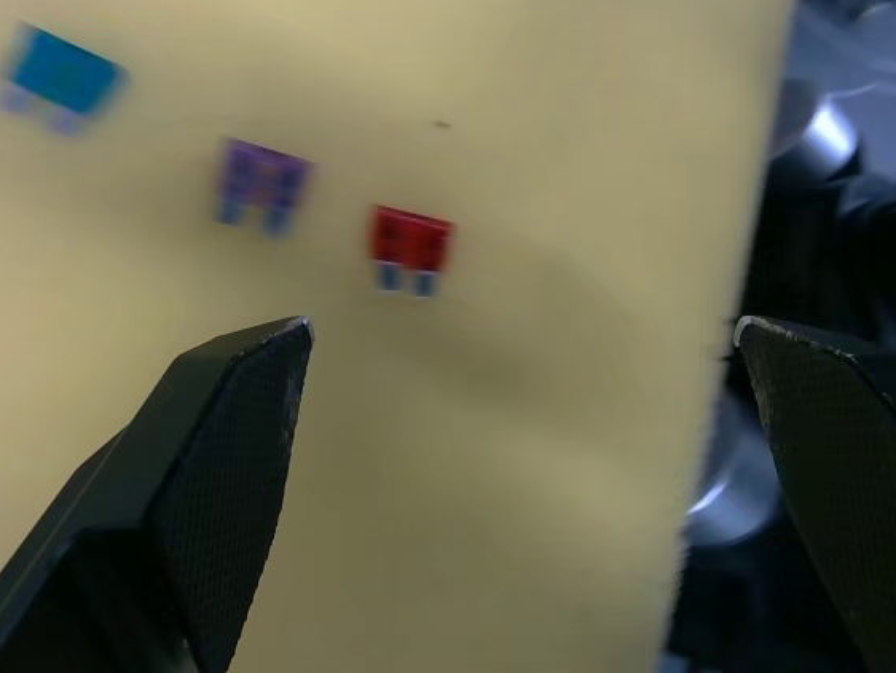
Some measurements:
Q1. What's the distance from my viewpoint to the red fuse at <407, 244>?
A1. Roughly 14.6 cm from the viewpoint.

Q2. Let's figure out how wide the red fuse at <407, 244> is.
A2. Looks like 1.8 cm.

